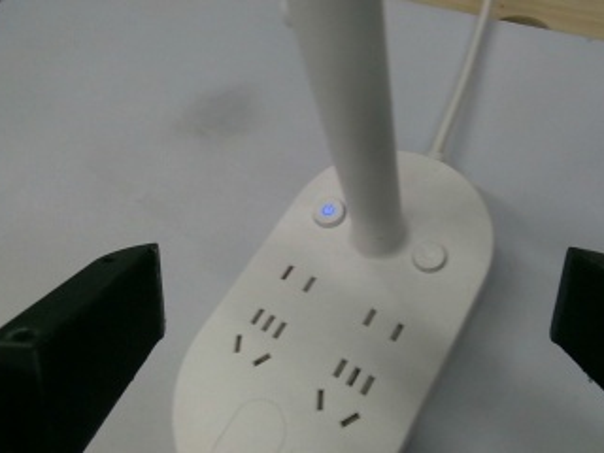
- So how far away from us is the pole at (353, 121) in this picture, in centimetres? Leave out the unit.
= 11.5
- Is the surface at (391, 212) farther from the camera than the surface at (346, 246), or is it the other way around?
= surface at (346, 246)
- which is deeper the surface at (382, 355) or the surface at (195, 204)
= surface at (195, 204)
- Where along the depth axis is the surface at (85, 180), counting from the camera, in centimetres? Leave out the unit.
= 30.3
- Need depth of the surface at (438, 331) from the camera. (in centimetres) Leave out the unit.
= 15.9
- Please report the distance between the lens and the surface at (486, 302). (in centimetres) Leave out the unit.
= 18.9
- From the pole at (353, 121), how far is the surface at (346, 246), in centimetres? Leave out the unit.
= 8.3
